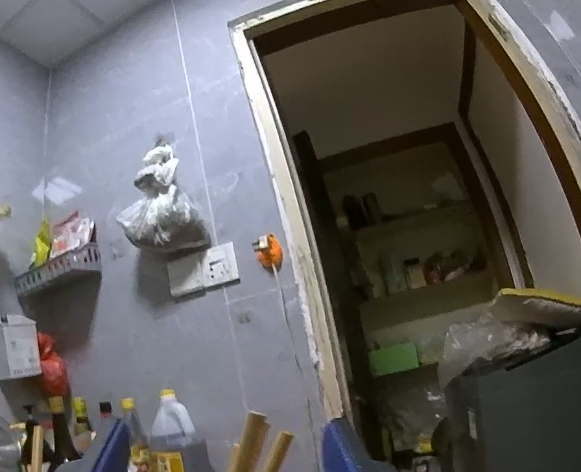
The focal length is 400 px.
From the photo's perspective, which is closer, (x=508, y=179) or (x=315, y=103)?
(x=508, y=179)

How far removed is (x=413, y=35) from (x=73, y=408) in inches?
76.01

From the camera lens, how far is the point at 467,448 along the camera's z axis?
43.41 inches

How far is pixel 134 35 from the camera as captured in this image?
123.1 centimetres

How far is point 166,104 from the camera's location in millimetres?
1073

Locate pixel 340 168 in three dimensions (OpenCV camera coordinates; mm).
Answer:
(293, -395, 2304)

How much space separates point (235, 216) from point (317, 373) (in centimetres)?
39.5

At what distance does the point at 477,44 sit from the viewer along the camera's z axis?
4.571 ft

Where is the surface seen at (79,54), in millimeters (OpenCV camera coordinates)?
(-781, -775, 1322)

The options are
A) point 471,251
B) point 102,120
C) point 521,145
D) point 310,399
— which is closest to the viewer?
point 310,399

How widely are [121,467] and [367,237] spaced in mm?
2135

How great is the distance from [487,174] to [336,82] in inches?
34.49

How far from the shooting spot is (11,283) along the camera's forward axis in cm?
91.1

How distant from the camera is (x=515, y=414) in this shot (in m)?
0.93

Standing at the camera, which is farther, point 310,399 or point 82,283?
point 82,283

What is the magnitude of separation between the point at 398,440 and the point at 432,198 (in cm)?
128.8

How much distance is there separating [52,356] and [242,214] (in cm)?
63.2

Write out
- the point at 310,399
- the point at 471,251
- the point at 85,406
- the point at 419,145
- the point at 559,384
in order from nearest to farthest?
the point at 310,399 < the point at 85,406 < the point at 559,384 < the point at 471,251 < the point at 419,145

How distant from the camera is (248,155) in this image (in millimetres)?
949

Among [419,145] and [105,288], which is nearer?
[105,288]

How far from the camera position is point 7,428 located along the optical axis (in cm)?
71.6

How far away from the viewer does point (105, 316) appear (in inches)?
36.91

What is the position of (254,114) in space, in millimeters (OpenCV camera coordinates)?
(-81, -310, 979)
